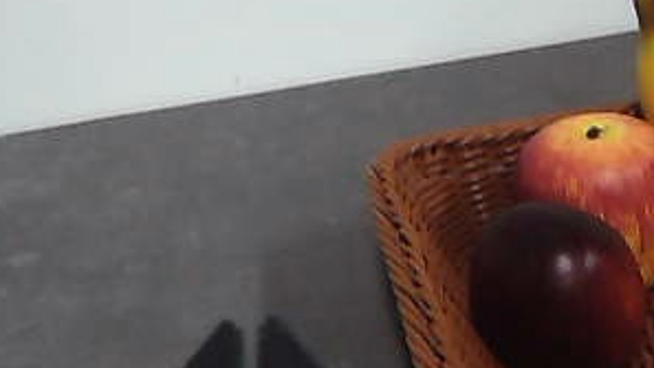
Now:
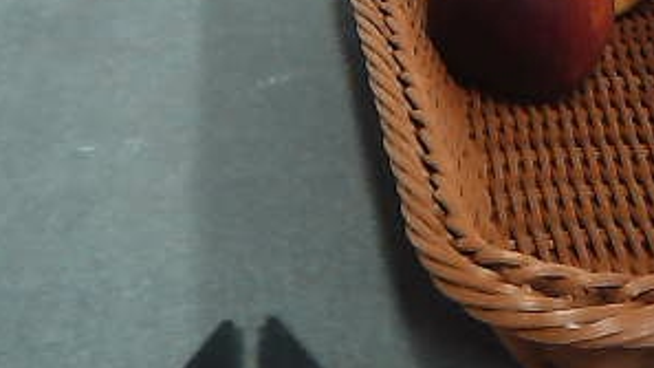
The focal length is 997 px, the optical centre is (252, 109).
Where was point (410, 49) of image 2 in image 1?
[456, 357]
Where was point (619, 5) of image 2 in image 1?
[653, 280]
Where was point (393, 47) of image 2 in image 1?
[439, 358]
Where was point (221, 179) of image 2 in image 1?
out of view
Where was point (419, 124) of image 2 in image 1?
out of view
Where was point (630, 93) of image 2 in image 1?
out of view
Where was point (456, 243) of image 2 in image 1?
out of view
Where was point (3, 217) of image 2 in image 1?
out of view
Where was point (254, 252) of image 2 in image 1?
out of view
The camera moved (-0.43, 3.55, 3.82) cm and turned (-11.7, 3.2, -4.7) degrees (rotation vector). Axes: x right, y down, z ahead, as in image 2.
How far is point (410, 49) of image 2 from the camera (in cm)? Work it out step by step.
In image 1: (456, 357)
Lens distortion: small
With the camera's turn undone = (456, 357) rotated by (11.7, -3.2, 4.7) degrees = (381, 160)
Disparity in y = 160 - 49 = 111 px
Pixels from centre = 160 - 109 = 51 px
Depth = (focal length · move down - pixels from centre · move ahead) / disparity = (997 · 3.55 - 51 · 3.82) / 111 = (3539.35 - 194.82) / 111 = 3344.53 / 111 = 30.1 cm
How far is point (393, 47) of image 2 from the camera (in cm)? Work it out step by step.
In image 1: (439, 358)
Lens distortion: small
With the camera's turn undone = (439, 358) rotated by (11.7, -3.2, 4.7) degrees = (365, 160)
Disparity in y = 160 - 47 = 113 px
Pixels from centre = 160 - 109 = 51 px
Depth = (focal length · move down - pixels from centre · move ahead) / disparity = (997 · 3.55 - 51 · 3.82) / 113 = (3539.35 - 194.82) / 113 = 3344.53 / 113 = 29.6 cm
